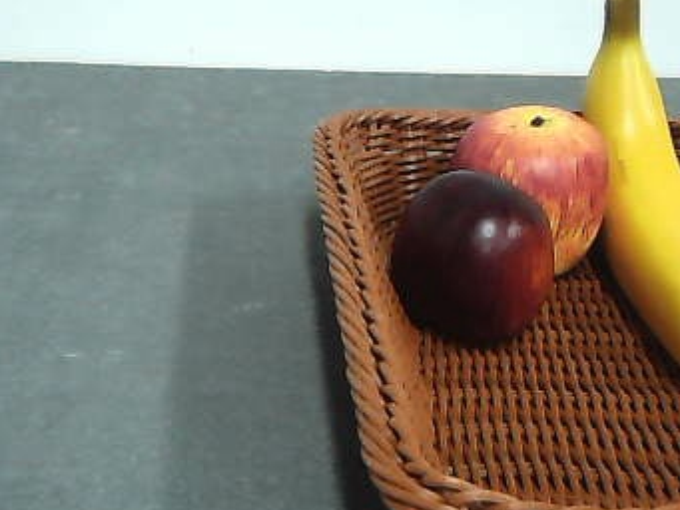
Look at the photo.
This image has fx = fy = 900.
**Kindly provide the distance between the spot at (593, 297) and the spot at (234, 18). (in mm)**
about 389 mm

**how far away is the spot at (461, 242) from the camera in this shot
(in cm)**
about 34 cm

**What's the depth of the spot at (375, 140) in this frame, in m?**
about 0.44 m

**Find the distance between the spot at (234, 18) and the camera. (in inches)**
about 27 in

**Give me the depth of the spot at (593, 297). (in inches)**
about 16 in

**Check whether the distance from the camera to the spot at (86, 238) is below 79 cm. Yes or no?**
yes

